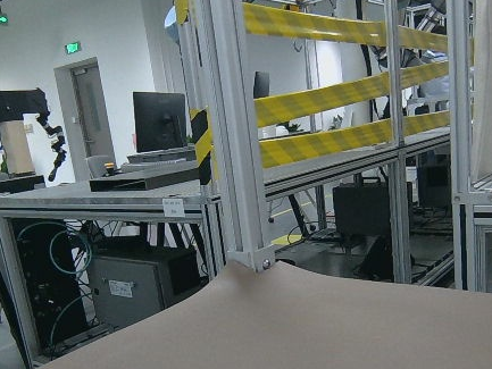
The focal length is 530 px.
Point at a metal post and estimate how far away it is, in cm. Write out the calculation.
Position in the image: (222, 31)
Endpoints: (212, 128), (256, 122)
Apparent size = √((256 − 212)² + (128 − 122)²) = 44 px
Real size ≈ 4.0 cm
Distance from the camera = focal length × real size / apparent size = 530 × 4.0 / 44 = 48.2 cm
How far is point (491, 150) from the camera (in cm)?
119.0
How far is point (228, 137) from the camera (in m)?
0.47
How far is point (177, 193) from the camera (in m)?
1.50
